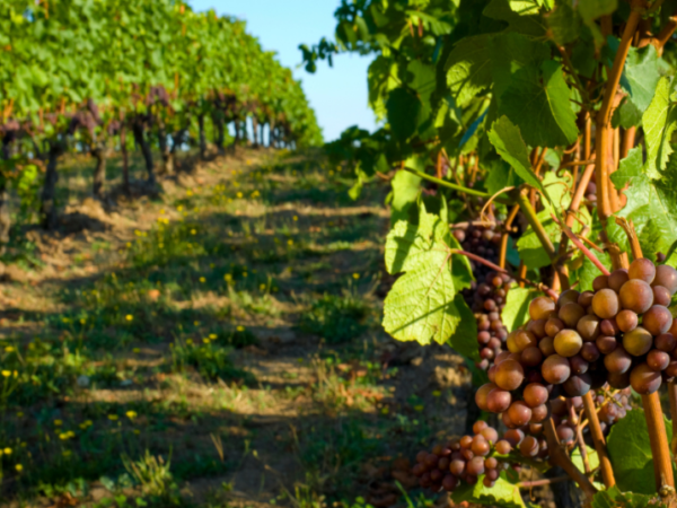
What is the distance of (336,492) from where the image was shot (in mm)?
3235

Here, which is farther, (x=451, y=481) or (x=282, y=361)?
(x=282, y=361)

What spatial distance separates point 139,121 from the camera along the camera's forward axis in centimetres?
1226

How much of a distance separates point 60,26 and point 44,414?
563cm

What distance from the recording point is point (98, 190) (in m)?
10.9

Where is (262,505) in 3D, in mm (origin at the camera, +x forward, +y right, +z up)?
(3156, -387, -1273)

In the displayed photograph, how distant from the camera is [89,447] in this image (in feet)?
12.0

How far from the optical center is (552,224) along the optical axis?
1276 mm

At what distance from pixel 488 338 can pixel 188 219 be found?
892cm

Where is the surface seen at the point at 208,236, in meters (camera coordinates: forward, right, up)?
(8.89, -1.87, 0.25)

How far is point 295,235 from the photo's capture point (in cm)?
886

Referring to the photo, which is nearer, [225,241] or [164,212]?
[225,241]

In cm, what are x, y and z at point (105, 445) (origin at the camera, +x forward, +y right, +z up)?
(372, -140, -115)

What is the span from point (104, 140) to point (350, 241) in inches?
202

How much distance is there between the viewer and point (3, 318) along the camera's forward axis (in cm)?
598

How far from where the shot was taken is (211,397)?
4.36 metres

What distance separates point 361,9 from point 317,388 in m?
2.56

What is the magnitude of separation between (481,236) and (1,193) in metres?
7.76

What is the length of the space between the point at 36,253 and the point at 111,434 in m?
5.08

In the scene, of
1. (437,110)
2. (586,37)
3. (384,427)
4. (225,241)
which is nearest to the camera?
(586,37)

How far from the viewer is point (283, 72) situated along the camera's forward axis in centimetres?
2293

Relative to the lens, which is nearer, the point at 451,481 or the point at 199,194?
the point at 451,481

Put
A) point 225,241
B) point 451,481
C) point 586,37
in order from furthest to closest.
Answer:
point 225,241, point 451,481, point 586,37
